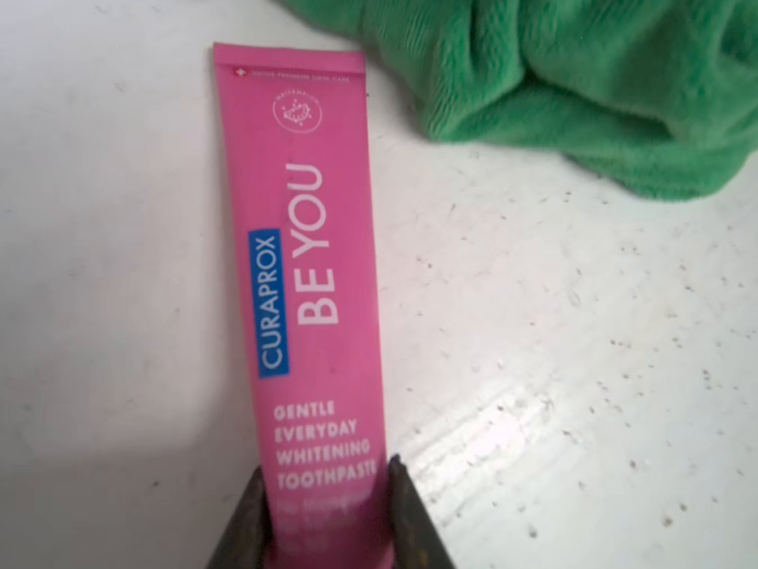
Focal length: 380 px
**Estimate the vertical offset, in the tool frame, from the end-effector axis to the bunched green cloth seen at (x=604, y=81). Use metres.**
Go 0.084 metres up.

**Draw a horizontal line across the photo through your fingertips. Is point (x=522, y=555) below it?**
Yes.

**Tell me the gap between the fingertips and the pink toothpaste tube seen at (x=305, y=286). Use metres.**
Looks like 0.047 metres.

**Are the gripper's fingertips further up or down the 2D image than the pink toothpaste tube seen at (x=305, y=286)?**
In the 2D image, the gripper's fingertips appear further down.

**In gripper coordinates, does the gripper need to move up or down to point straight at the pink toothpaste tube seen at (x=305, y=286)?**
The gripper should go up.

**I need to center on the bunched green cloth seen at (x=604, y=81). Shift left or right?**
Confirmed: right.

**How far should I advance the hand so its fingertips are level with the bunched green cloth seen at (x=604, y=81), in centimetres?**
Still 3.7 centimetres.

